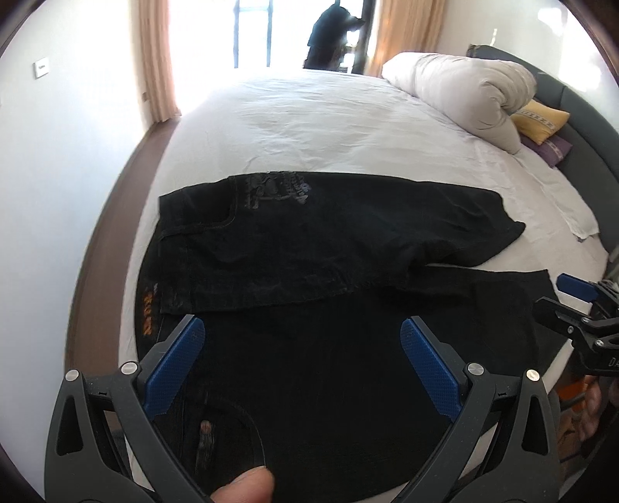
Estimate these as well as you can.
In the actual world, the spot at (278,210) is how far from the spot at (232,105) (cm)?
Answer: about 59.6 centimeters
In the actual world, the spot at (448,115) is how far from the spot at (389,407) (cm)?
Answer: about 132.8 centimeters
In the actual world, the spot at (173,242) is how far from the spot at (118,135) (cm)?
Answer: about 170.0 centimeters
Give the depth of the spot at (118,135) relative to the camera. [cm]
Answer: about 117.4 centimeters
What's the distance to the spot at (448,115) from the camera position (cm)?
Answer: about 94.2 centimeters
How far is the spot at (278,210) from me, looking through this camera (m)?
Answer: about 0.317 meters
